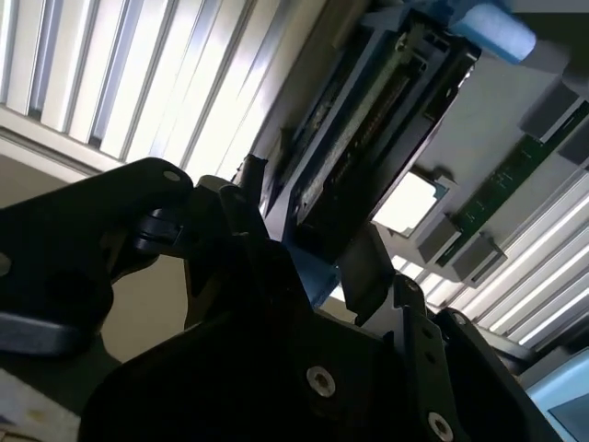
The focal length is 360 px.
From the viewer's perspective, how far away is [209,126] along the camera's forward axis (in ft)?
0.816

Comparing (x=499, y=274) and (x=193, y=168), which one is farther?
(x=499, y=274)

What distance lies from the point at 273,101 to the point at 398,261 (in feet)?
0.545

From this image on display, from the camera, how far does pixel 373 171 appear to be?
0.100m

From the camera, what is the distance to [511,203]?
0.272m

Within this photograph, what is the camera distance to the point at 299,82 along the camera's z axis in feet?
0.762

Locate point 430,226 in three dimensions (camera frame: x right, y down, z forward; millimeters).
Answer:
(104, 2, 279)

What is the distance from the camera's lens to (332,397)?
62 millimetres

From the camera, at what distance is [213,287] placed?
0.301 feet

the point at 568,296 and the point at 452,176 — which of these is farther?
the point at 568,296

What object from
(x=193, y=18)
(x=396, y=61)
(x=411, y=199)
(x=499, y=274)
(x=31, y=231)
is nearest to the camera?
(x=31, y=231)

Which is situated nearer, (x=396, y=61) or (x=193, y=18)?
(x=396, y=61)

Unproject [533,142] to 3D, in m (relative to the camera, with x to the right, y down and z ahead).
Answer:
(0.156, -0.054, 0.235)

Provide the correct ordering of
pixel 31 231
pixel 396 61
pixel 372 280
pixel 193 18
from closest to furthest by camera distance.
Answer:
pixel 31 231 → pixel 396 61 → pixel 372 280 → pixel 193 18

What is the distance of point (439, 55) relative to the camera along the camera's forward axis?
0.085 metres

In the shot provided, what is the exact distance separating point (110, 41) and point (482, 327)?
15.24 inches

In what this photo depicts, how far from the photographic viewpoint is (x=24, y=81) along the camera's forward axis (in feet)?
0.766

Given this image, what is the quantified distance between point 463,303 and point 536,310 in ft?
0.238

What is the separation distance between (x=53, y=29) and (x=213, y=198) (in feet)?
0.646

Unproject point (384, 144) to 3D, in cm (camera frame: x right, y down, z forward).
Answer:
(2.4, -2.1, 9.6)

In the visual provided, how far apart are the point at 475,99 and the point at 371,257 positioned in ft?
0.540

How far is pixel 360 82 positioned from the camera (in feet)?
0.392
